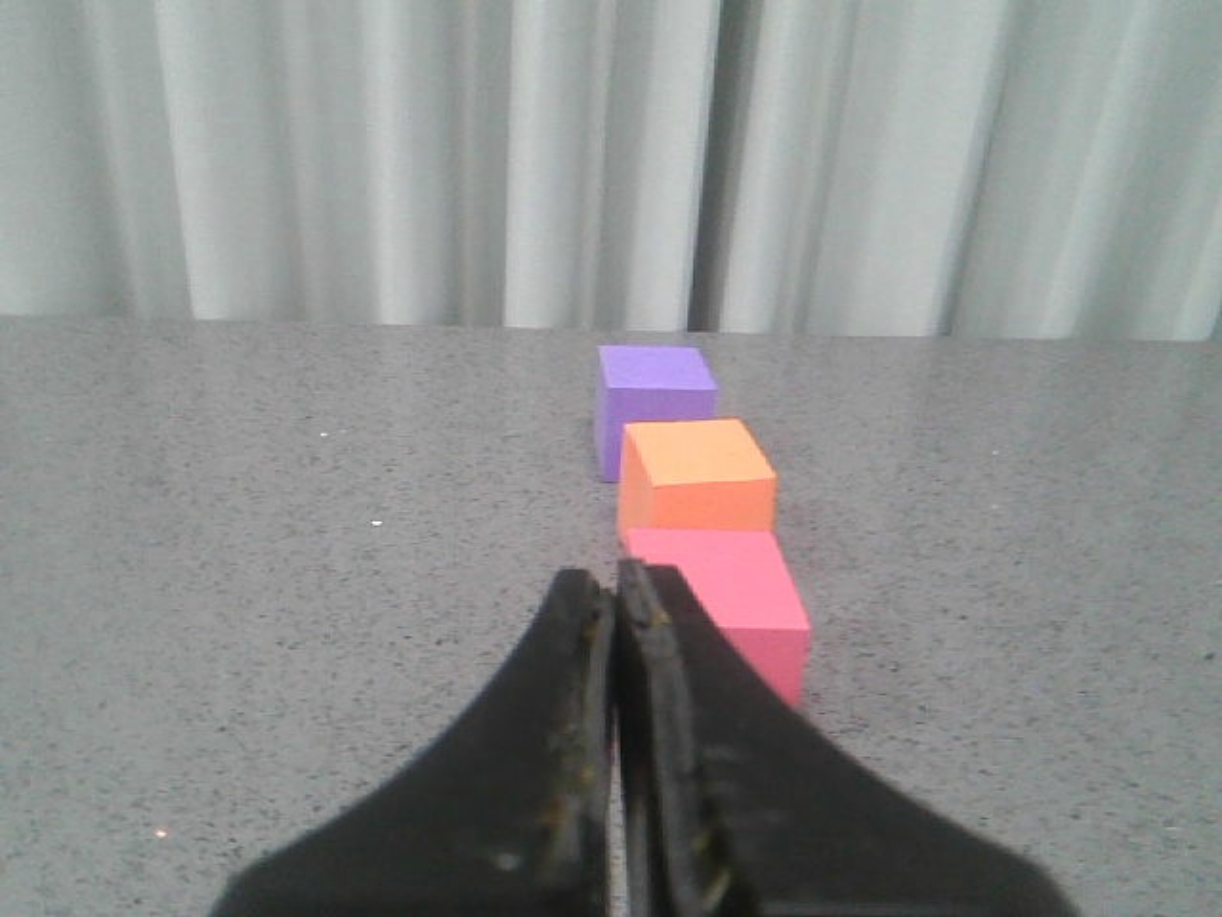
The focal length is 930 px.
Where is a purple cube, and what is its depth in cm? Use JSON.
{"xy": [646, 383], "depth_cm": 50.4}
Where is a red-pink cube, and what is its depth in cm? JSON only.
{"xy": [736, 572], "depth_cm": 35.1}
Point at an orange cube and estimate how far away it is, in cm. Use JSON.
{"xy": [690, 472], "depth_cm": 41.5}
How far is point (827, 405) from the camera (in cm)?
63.1
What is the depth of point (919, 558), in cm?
47.4
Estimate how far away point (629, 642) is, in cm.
10.6
